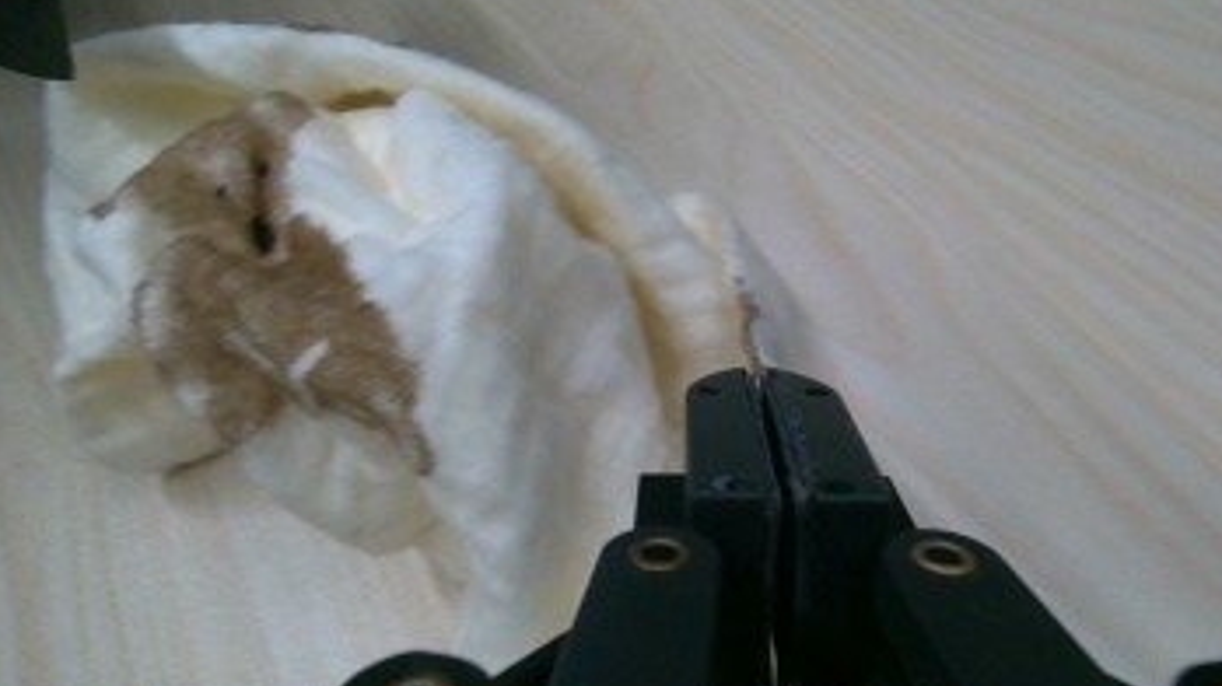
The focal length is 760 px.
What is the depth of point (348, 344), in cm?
8.7
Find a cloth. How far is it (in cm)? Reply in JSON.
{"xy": [393, 302], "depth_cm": 8.5}
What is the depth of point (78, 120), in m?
0.12
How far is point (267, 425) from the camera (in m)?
0.10
